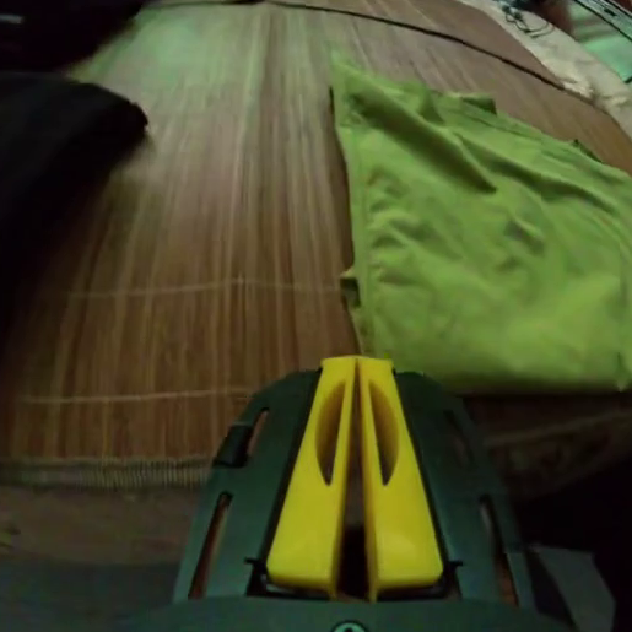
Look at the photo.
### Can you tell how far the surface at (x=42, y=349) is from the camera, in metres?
0.207 metres

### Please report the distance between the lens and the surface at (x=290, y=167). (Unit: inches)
12.8 inches

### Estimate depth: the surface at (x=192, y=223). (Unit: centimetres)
27.5 centimetres

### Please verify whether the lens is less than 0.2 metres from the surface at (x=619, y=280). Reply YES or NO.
NO

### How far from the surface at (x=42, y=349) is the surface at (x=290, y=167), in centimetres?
26.4 centimetres

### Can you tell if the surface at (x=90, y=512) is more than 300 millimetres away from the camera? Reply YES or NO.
NO

